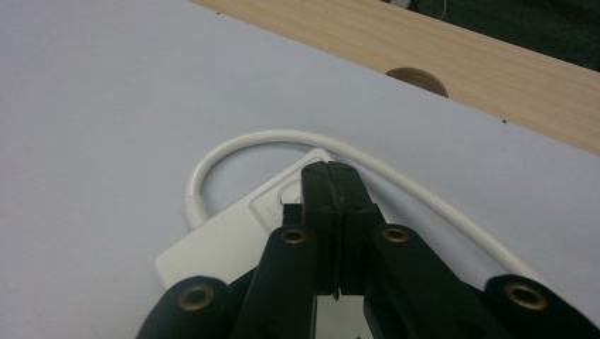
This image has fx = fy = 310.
### In three-dimensional space, how far apart are the surface at (437,228) and the surface at (344,133)?
7 cm

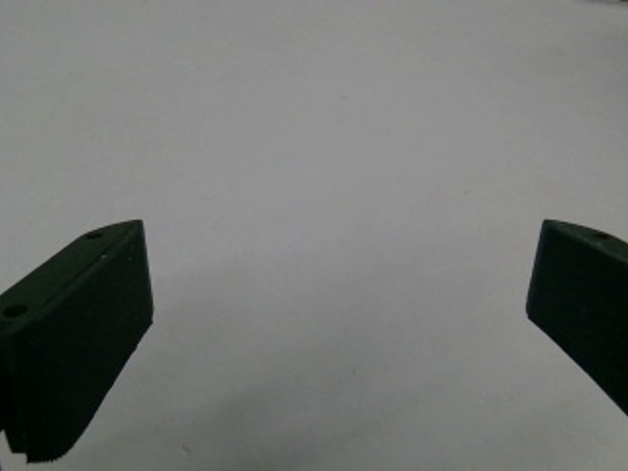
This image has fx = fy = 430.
### In three-dimensional space, how far apart are the surface at (471,106) and the surface at (350,110)?
7 cm

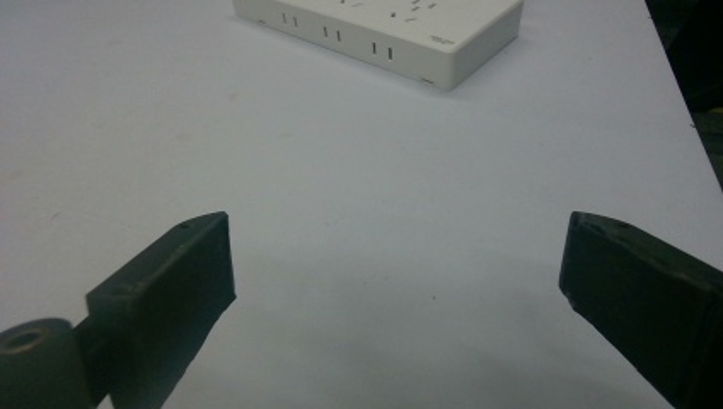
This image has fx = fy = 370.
### In three-dimensional space, how far apart are the surface at (116,293) and the surface at (481,290)?
11 cm

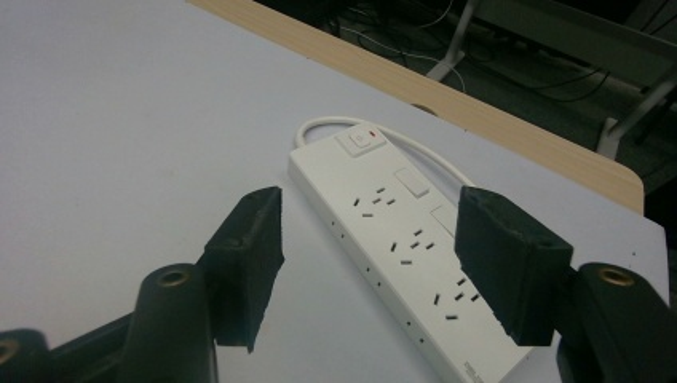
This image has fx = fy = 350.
### In three-dimensional space, how far apart are the surface at (558,102) and the surface at (246,176)?
175 cm

